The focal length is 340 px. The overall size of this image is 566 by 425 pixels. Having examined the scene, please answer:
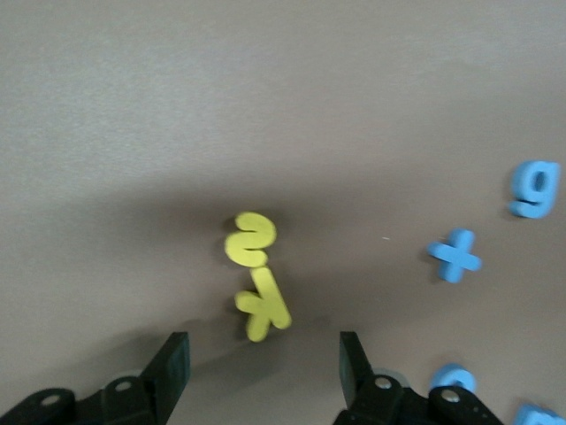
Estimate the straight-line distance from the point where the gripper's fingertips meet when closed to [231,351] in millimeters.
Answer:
20

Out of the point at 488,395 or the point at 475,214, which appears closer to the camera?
the point at 475,214

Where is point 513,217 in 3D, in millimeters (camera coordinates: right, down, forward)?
(139, 1, 207)

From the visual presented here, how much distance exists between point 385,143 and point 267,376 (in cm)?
13.7

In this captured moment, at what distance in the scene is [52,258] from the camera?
0.146 m

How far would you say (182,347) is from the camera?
5.80 inches

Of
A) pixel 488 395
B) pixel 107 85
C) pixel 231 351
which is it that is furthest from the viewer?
pixel 488 395

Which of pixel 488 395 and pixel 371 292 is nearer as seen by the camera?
pixel 371 292

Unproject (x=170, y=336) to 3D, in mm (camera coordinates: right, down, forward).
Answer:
(-50, 52, 149)

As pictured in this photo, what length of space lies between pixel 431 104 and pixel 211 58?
0.116 metres

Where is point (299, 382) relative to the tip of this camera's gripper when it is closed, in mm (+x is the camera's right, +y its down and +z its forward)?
(18, 27, 20)

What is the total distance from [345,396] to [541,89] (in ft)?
0.667

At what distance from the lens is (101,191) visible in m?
0.148

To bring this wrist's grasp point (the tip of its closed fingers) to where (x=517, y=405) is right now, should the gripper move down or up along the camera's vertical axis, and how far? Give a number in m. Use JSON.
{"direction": "down", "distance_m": 0.064}

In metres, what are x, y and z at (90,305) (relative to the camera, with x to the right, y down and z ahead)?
(-0.088, 0.040, 0.153)

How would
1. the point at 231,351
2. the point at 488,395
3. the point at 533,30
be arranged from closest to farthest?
the point at 231,351, the point at 533,30, the point at 488,395

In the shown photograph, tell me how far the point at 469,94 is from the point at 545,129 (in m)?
0.059

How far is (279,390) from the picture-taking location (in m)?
0.182

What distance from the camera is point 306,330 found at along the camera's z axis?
18.2 centimetres

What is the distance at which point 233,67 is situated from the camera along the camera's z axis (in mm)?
155

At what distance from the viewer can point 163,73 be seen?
0.148 metres

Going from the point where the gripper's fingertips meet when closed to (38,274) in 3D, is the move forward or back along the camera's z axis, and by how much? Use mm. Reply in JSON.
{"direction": "back", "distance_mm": 18}

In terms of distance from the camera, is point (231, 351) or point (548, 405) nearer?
point (231, 351)

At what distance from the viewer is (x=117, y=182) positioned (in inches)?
5.86

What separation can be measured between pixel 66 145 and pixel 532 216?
0.248 m

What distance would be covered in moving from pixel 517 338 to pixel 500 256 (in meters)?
0.060

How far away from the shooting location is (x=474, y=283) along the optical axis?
206 millimetres
